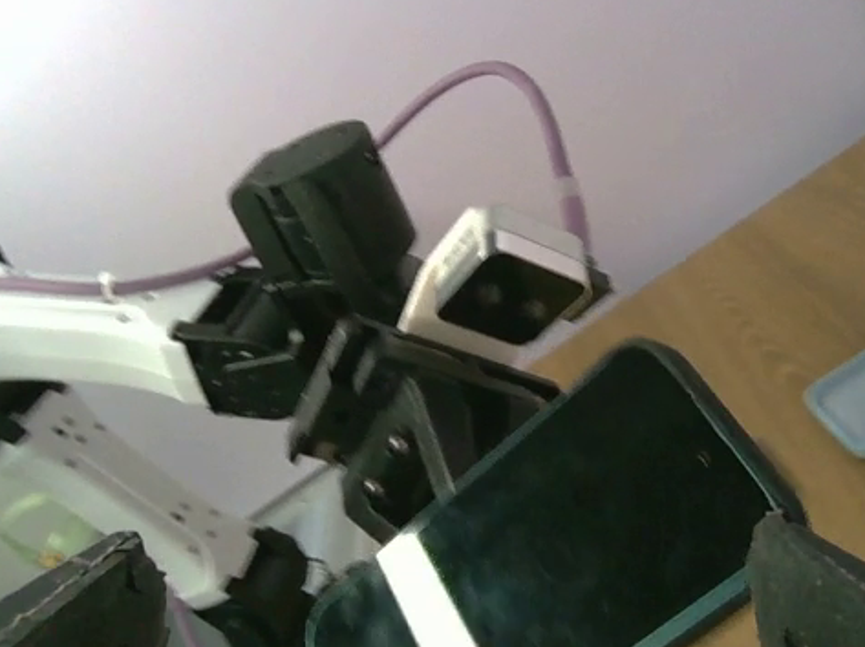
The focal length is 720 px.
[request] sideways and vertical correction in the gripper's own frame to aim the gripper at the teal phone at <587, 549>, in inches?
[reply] Right 1.3 inches; down 2.3 inches.
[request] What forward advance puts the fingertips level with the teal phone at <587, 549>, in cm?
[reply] Approx. 6.3 centimeters.
